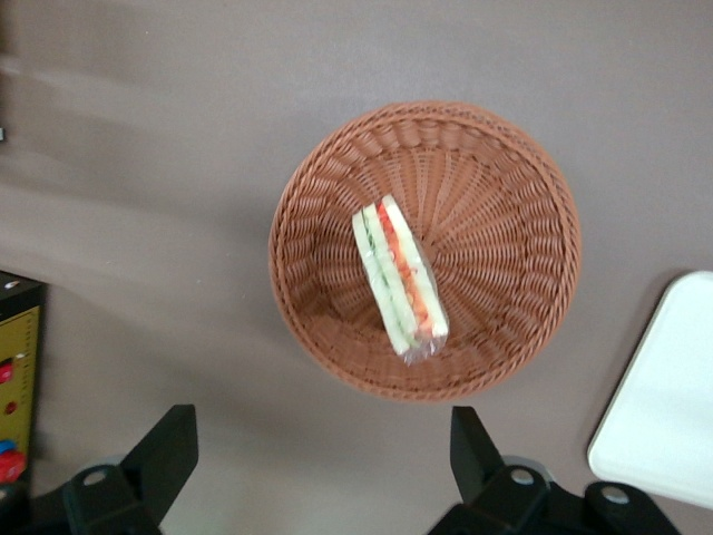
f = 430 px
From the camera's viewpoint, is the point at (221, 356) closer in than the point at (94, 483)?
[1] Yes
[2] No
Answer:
2
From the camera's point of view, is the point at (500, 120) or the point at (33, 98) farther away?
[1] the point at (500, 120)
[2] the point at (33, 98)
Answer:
2
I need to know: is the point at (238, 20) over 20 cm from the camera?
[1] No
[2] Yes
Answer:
2
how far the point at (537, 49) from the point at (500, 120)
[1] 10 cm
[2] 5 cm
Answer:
1
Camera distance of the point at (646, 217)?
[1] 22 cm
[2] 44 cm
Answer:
2
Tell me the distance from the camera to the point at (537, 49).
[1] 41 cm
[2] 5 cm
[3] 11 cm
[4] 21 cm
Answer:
1
